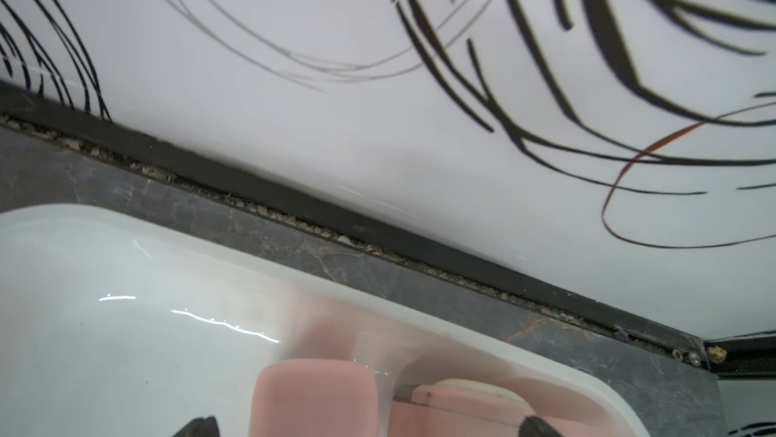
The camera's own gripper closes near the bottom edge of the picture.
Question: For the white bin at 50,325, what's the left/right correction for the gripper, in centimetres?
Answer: About 16.3 centimetres to the left, I think.

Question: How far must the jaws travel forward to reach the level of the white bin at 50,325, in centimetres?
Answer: Still 6.4 centimetres.

